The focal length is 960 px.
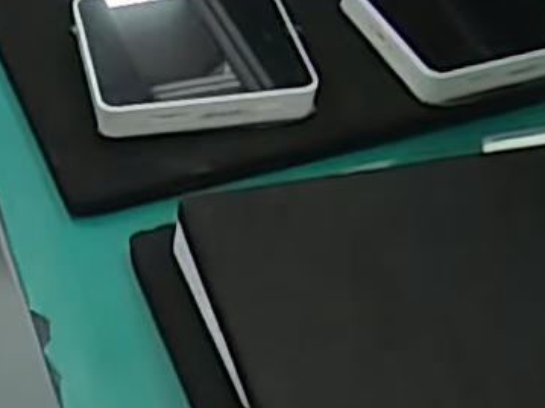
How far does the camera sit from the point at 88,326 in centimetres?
35.5

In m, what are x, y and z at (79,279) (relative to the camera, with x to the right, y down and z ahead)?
(-0.075, 0.030, 0.370)

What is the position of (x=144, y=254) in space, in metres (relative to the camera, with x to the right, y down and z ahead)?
(-0.050, 0.020, 0.374)

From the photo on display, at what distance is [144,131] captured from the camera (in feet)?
1.350

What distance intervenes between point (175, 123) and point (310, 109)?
0.061 m

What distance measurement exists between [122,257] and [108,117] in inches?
2.50

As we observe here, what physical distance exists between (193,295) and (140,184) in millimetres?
64

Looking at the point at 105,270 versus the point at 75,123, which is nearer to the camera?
the point at 105,270

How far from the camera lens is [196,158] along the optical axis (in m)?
0.411

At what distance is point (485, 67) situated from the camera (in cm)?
44.8

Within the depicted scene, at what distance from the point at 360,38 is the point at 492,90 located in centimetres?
7.0

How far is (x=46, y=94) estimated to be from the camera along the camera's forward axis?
434 mm

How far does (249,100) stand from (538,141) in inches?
4.66

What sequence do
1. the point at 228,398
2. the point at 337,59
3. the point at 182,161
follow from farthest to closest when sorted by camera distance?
1. the point at 337,59
2. the point at 182,161
3. the point at 228,398

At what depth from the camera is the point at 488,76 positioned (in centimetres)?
45.3

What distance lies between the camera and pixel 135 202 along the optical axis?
1.299 feet

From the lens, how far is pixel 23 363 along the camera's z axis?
1.232 metres

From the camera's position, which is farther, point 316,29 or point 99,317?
point 316,29

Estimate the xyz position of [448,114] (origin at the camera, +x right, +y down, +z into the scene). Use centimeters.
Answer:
(7.9, -4.1, 45.3)

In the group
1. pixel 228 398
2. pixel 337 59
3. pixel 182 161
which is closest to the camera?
pixel 228 398

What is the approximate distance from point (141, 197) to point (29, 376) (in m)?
0.898

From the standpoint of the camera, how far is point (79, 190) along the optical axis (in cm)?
39.4

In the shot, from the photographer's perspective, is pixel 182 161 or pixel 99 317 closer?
pixel 99 317
